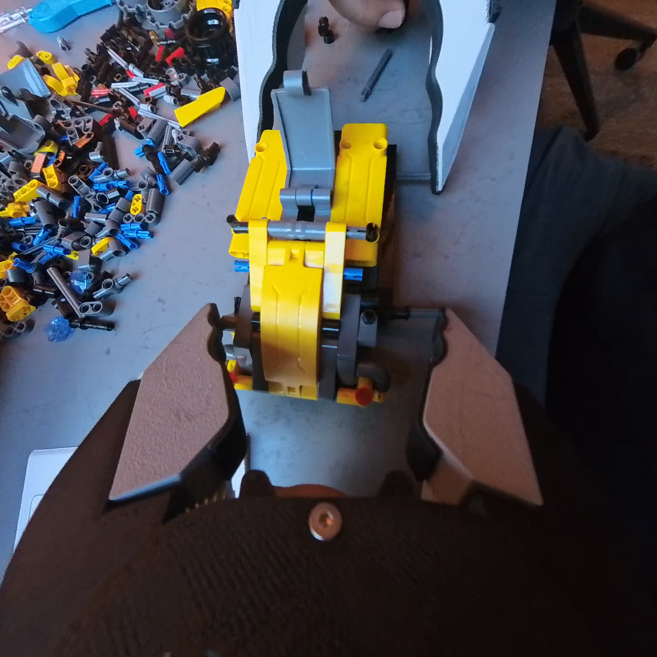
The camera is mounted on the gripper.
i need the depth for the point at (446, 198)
16.3 centimetres
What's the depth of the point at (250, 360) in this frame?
12.6 centimetres
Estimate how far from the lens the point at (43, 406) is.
16.1 centimetres
